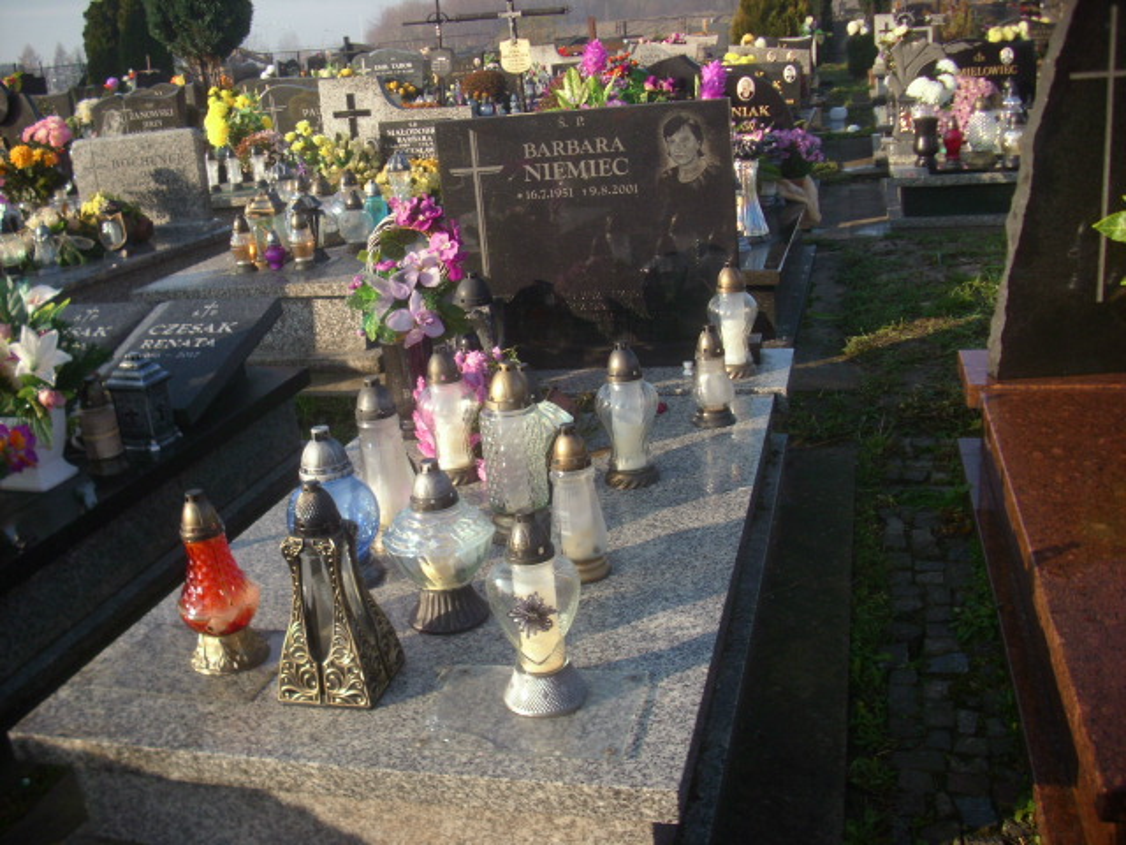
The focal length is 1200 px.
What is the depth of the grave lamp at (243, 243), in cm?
481.1
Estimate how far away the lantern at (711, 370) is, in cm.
257.8
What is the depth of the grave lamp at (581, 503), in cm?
212.2
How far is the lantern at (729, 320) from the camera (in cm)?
319.4
